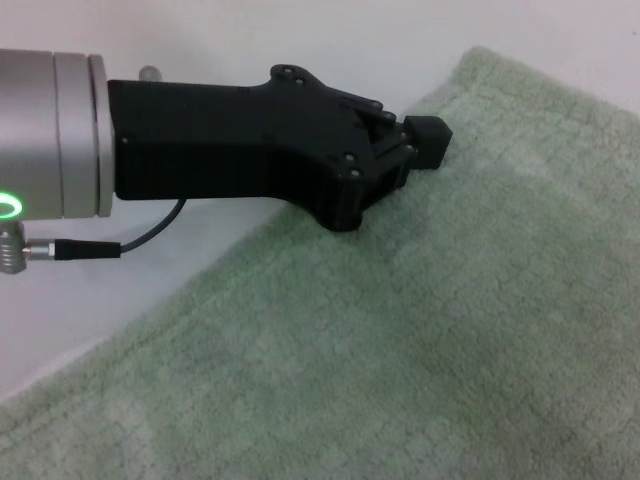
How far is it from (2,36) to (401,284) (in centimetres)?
33.2

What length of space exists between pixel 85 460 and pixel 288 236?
119mm

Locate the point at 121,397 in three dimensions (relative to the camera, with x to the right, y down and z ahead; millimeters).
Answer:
(-81, 62, 241)

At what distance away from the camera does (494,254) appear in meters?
0.247

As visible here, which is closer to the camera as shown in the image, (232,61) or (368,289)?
(368,289)

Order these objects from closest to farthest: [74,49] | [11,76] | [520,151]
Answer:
[11,76] → [520,151] → [74,49]

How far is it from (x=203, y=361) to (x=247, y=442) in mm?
39

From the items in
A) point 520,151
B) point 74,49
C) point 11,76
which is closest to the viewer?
point 11,76

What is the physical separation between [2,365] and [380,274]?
0.172 meters

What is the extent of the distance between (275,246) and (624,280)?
0.141 meters

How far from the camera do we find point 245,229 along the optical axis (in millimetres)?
286

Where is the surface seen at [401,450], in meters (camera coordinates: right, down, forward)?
(0.026, 0.073, 0.212)

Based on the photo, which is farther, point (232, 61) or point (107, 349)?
point (232, 61)

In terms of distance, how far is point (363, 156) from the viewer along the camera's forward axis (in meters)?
0.231

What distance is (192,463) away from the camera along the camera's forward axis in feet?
0.728

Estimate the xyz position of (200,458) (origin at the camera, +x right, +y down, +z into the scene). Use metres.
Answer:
(-0.046, 0.079, 0.223)

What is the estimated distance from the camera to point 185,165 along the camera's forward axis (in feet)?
0.705

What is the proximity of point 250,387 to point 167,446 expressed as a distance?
0.037 metres

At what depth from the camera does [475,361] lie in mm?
225

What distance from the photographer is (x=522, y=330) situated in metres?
0.228

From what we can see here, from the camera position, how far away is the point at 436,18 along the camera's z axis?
1.111 feet

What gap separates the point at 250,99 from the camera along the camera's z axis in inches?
9.18

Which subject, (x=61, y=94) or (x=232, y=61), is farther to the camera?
(x=232, y=61)
